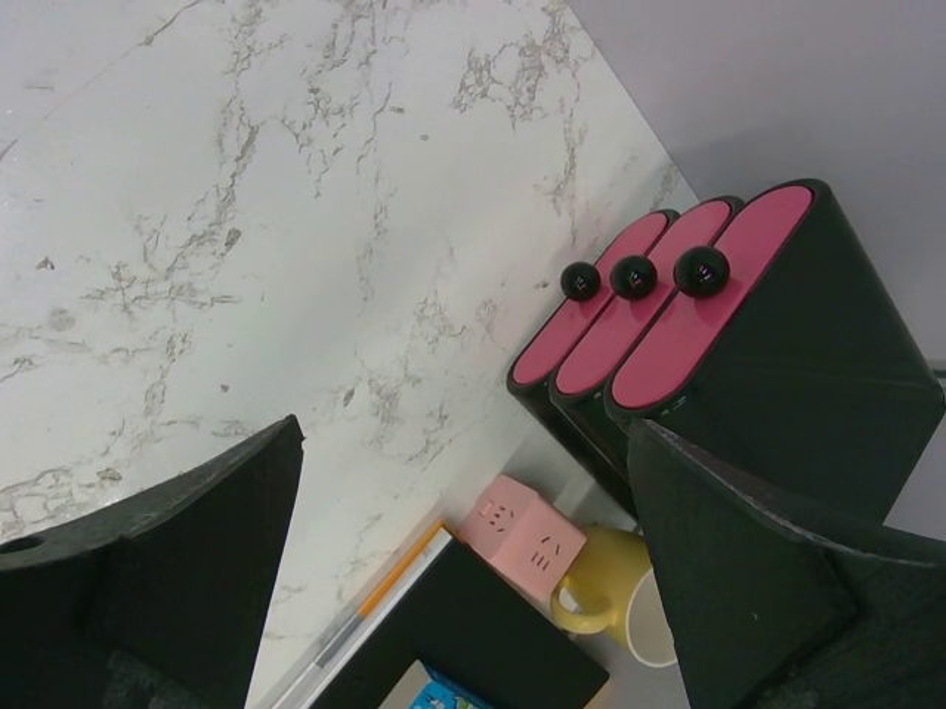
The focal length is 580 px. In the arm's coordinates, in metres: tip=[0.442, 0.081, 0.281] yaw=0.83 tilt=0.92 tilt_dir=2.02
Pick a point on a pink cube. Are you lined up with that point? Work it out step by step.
Pink cube: pixel (518, 532)
Where the gripper would land if it went straight down: (294, 375)
Offset right in the picture ≈ 0.139 m
Offset up in the picture ≈ -0.110 m
Picture right, in the arm's axes = (cos(yaw), sin(yaw)) = (cos(0.83), sin(0.83)) = (0.675, 0.738)
Picture up, in the arm's axes = (-sin(yaw), cos(yaw)) = (-0.738, 0.675)
Move = offset right × picture right + offset up × picture up = 0.139 × (0.675, 0.738) + (-0.110) × (-0.738, 0.675) = (0.175, 0.028) m
Target = tip + move = (0.442, 0.081) + (0.175, 0.028) = (0.617, 0.109) m
Length of the move = √(0.175² + 0.028²) = 0.177 m
Lined up (within 0.02 m)? 0.177 ≥ 0.02, so no
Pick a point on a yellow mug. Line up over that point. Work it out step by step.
Yellow mug: pixel (614, 594)
Where the gripper would land if it went straight down: (294, 375)
Offset right in the picture ≈ 0.201 m
Offset up in the picture ≈ -0.156 m
Picture right, in the arm's axes = (cos(yaw), sin(yaw)) = (cos(0.83), sin(0.83)) = (0.675, 0.738)
Picture up, in the arm's axes = (-sin(yaw), cos(yaw)) = (-0.738, 0.675)
Move = offset right × picture right + offset up × picture up = 0.201 × (0.675, 0.738) + (-0.156) × (-0.738, 0.675) = (0.251, 0.043) m
Target = tip + move = (0.442, 0.081) + (0.251, 0.043) = (0.693, 0.124) m
Length of the move = √(0.251² + 0.043²) = 0.255 m
Lined up before the move (within 0.02 m)? 0.255 ≥ 0.02, so no
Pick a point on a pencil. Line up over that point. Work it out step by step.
Pencil: pixel (370, 603)
Where the gripper would land if it went straight down: (294, 375)
Offset right in the picture ≈ 0.047 m
Offset up in the picture ≈ -0.161 m
Picture right, in the arm's axes = (cos(yaw), sin(yaw)) = (cos(0.83), sin(0.83)) = (0.675, 0.738)
Picture up, in the arm's axes = (-sin(yaw), cos(yaw)) = (-0.738, 0.675)
Move = offset right × picture right + offset up × picture up = 0.047 × (0.675, 0.738) + (-0.161) × (-0.738, 0.675) = (0.151, -0.074) m
Target = tip + move = (0.442, 0.081) + (0.151, -0.074) = (0.593, 0.007) m
Length of the move = √(0.151² + (-0.074)²) = 0.168 m
Lined up before the move (within 0.02 m)? 0.168 ≥ 0.02, so no
